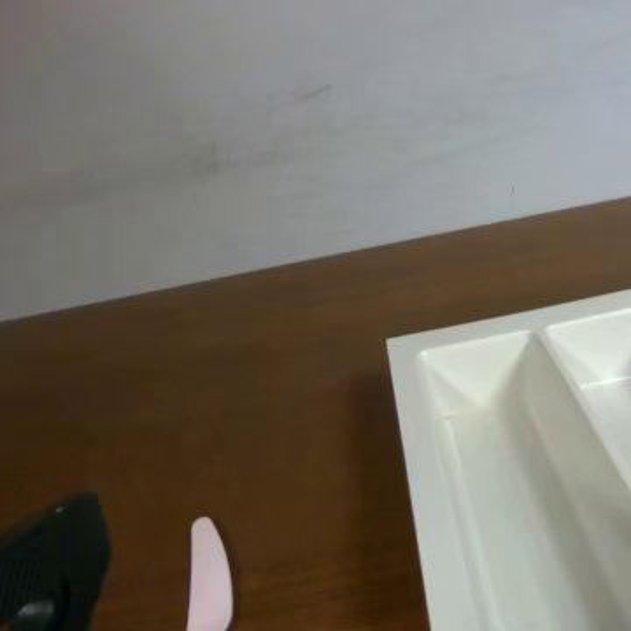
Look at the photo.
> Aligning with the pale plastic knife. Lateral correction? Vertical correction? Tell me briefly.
You'd go 8.3 cm left and 17.7 cm down.
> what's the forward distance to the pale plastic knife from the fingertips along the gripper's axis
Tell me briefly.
About 12.0 cm.
